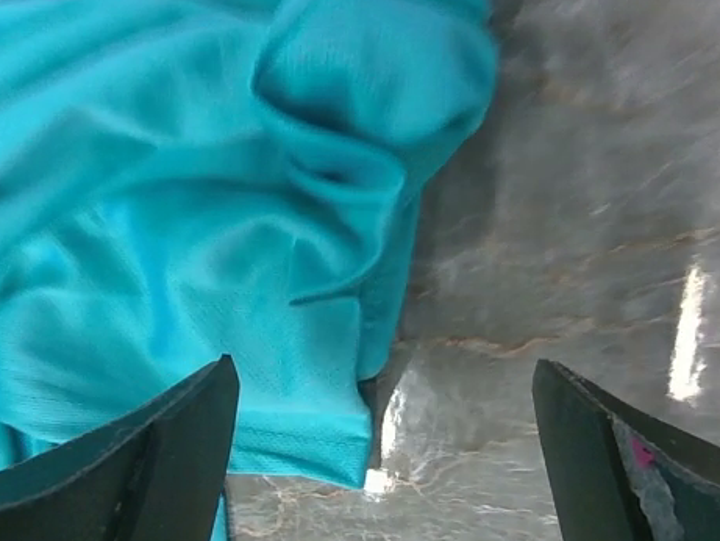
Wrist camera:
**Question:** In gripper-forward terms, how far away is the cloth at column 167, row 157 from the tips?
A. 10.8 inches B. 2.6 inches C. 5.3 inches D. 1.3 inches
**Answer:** B.

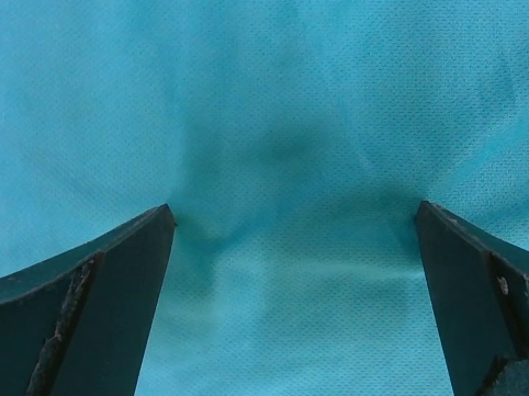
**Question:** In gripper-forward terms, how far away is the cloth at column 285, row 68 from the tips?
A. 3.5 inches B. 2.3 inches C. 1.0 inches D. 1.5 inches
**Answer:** D.

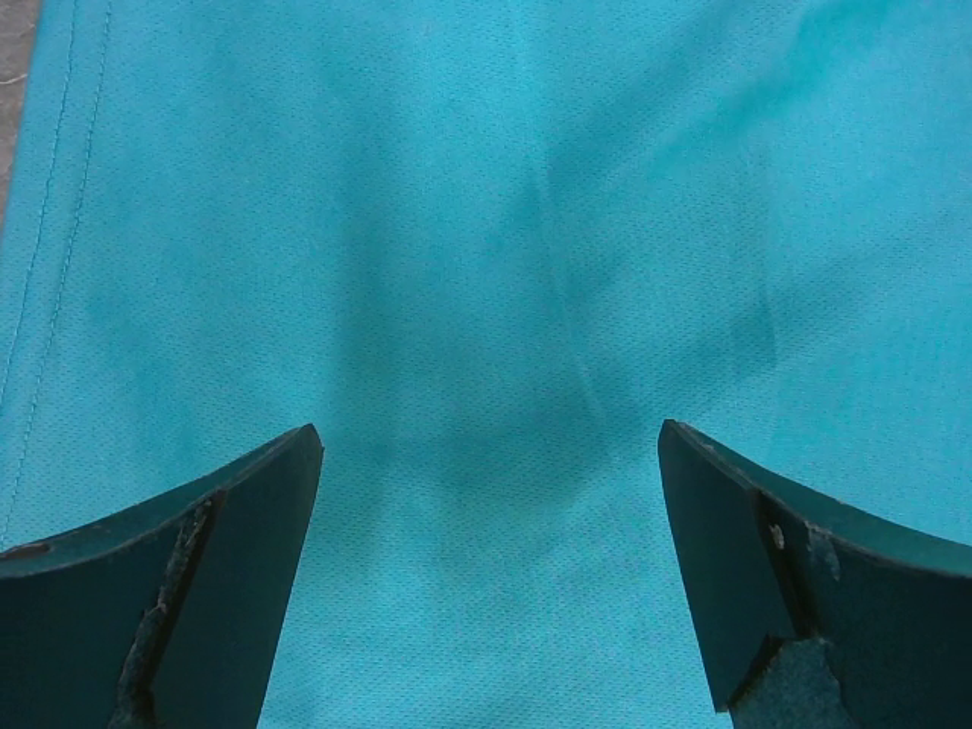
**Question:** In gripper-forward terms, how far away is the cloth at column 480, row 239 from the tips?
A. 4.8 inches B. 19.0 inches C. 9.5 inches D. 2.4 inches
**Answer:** D.

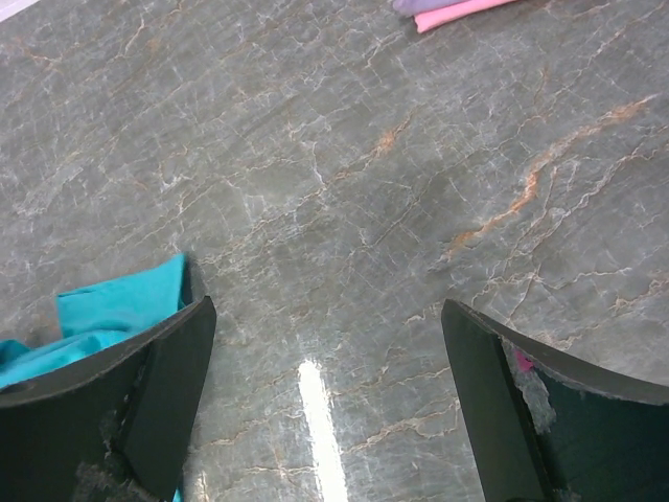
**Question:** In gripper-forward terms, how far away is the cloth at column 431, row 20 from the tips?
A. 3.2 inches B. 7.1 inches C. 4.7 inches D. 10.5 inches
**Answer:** D.

